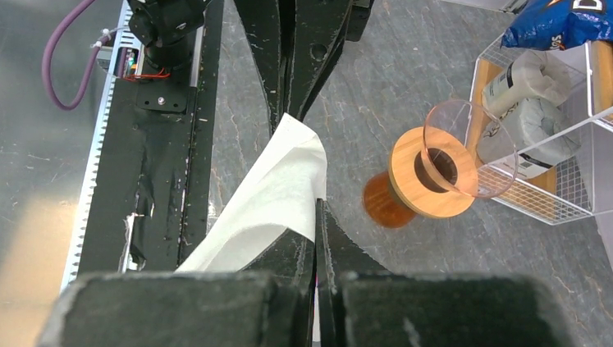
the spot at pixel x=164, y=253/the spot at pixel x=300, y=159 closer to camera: the spot at pixel x=300, y=159
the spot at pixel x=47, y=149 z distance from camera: 47.8 cm
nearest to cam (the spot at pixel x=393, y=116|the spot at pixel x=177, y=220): the spot at pixel x=177, y=220
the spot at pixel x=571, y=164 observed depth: 65.6 cm
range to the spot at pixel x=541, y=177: 63.1 cm
